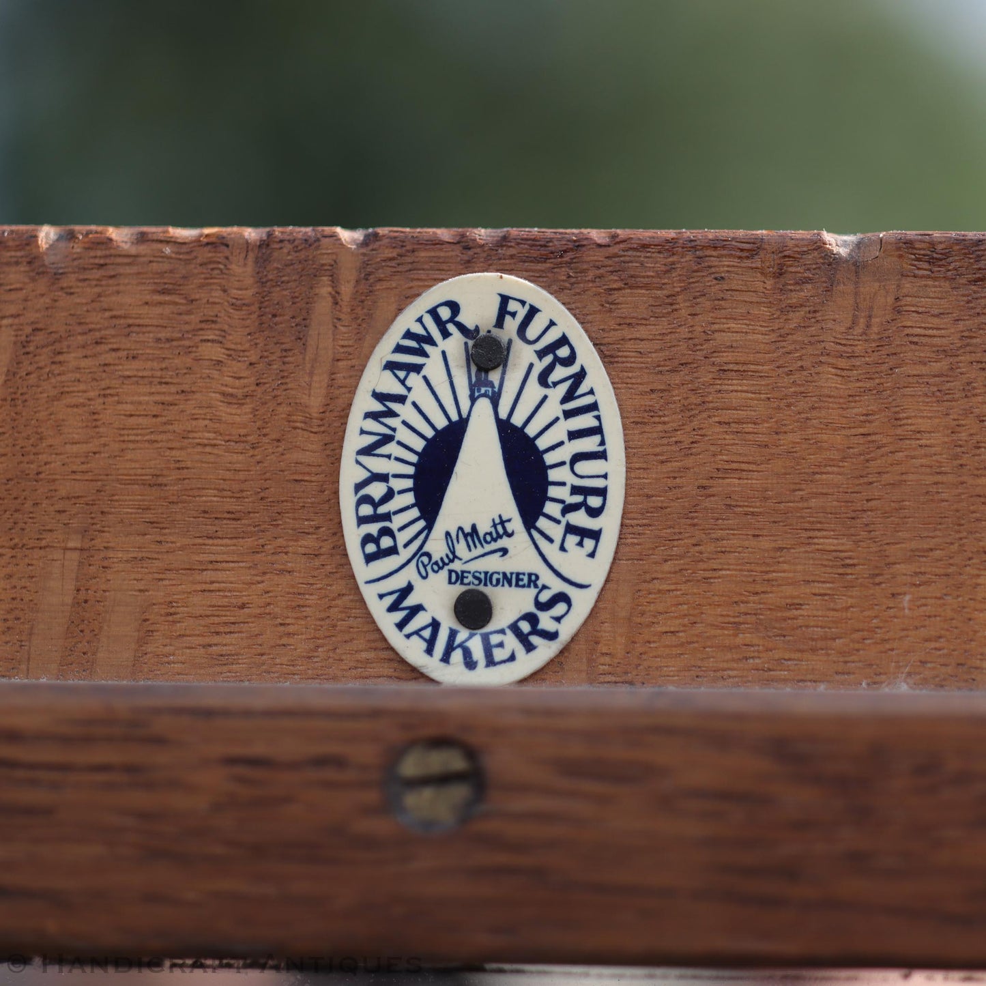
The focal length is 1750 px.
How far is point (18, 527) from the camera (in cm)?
18.6
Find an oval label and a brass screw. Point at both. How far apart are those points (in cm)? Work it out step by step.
Oval label: at (481, 480), depth ≈ 18.1 cm
Brass screw: at (435, 785), depth ≈ 12.6 cm
Gap in the image plane ≈ 2.3 cm
Depth gap = 18.1 − 12.6 = 5.5 cm
Total distance = √(gap in the image plane² + depth gap²) = √(2.3² + 5.5²) = 6.0 cm
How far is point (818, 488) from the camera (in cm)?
18.2
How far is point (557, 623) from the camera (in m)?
0.180
